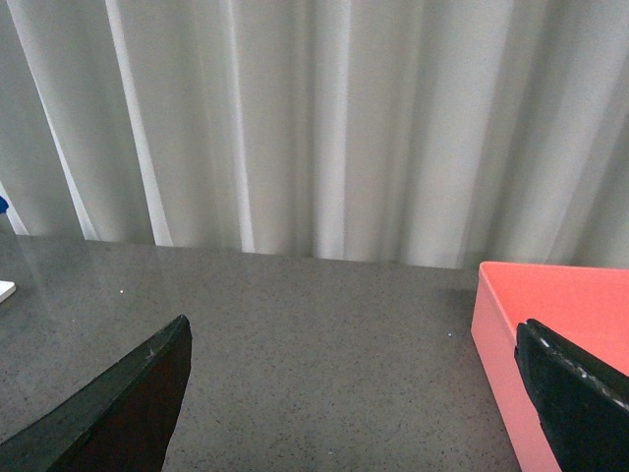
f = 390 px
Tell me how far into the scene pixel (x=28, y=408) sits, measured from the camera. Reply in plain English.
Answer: Pixel (x=28, y=408) has a depth from the camera of 42.0 cm.
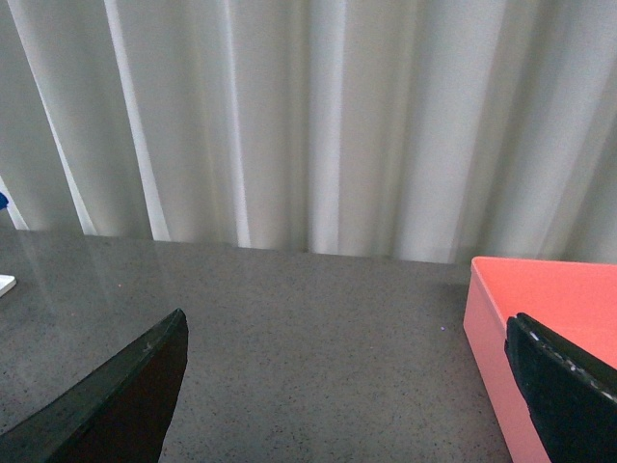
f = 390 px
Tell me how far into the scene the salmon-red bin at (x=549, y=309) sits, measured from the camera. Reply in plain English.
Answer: The salmon-red bin at (x=549, y=309) has a depth from the camera of 50.9 cm.
